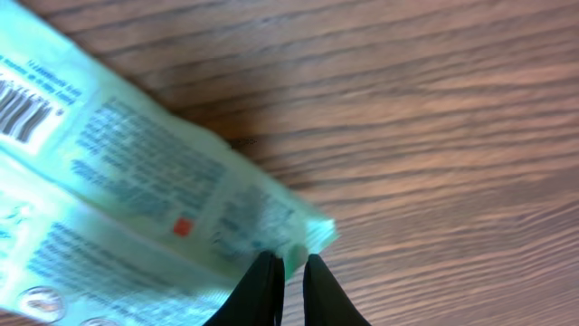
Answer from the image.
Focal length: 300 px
1. To narrow the gripper's gap from the green packet at (143, 214), is a move to the left or to the right needed?
Left.
2. If the robot picked up the green packet at (143, 214), which way would it have to carry it in the image to reach the black barcode at (24, 109), down or up?
Up.
3. keeping the gripper still, which horizontal direction in the frame should the black barcode at (24, 109) go to line up with it?
Right.
4. Looking at this image, if the gripper moves 2.6 cm forward, will the fingertips stop short of the black barcode at (24, 109)?
No.
